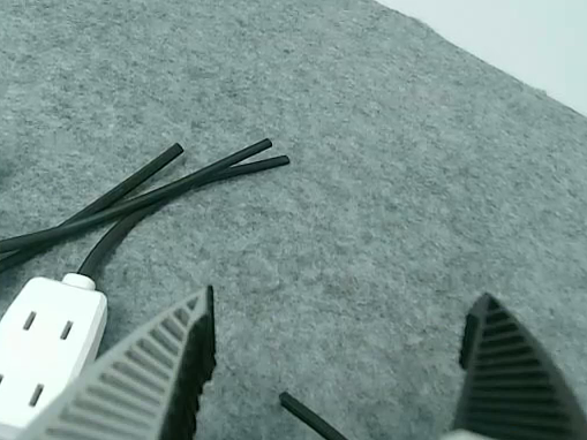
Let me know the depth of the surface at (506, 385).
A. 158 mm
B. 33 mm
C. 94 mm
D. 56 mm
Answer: C
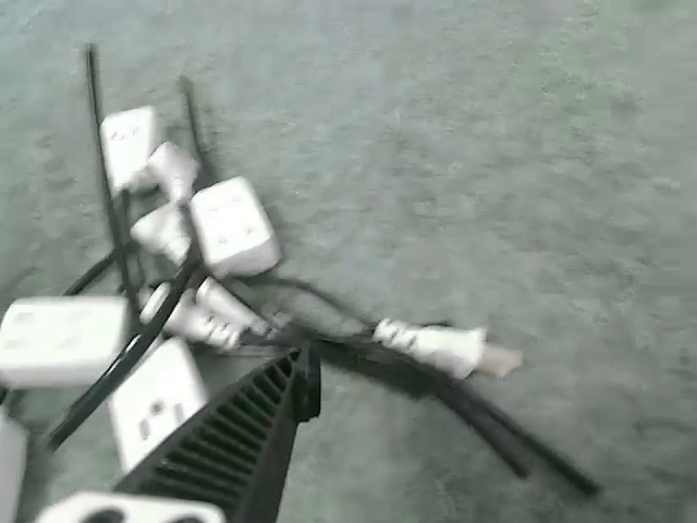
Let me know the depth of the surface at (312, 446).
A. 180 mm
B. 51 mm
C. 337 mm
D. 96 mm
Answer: A
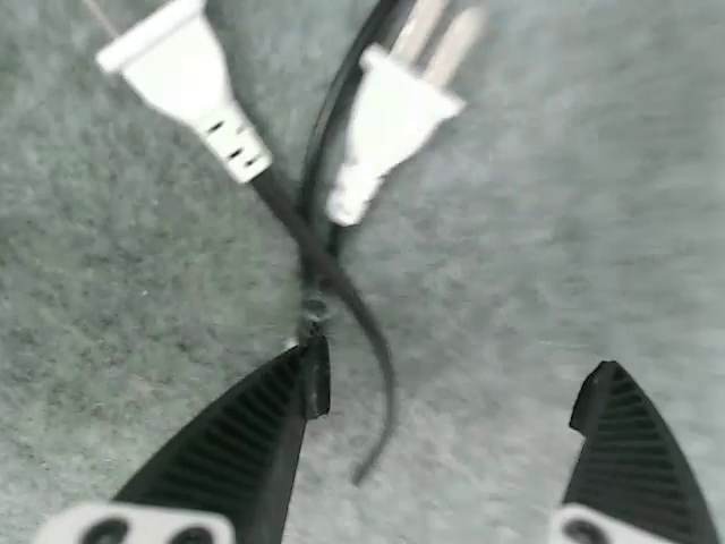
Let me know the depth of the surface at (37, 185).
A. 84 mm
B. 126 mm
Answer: B
